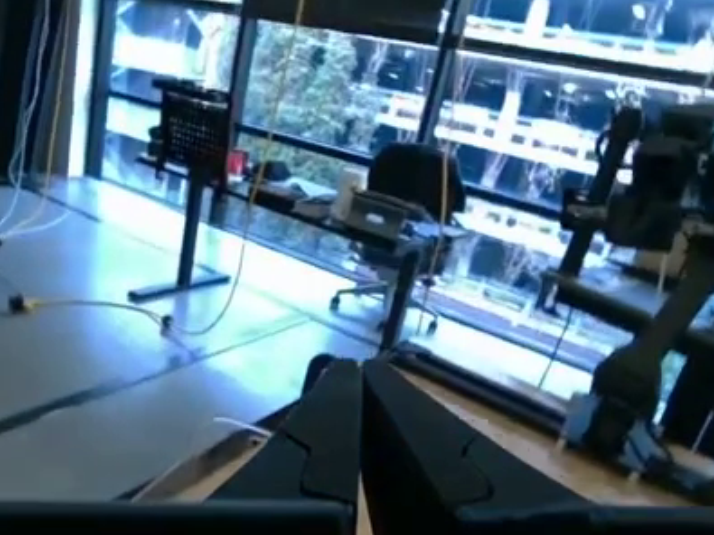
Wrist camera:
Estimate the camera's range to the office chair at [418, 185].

Looks like 3.19 m.

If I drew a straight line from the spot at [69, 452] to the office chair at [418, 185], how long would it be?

I'd say 2.12 m.

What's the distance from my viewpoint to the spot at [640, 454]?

Its depth is about 0.90 m.

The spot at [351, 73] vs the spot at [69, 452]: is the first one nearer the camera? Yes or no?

No

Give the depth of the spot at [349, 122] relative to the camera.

I'd say 4.13 m.

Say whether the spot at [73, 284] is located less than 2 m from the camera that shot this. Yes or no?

No

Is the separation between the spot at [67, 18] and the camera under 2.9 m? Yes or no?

No

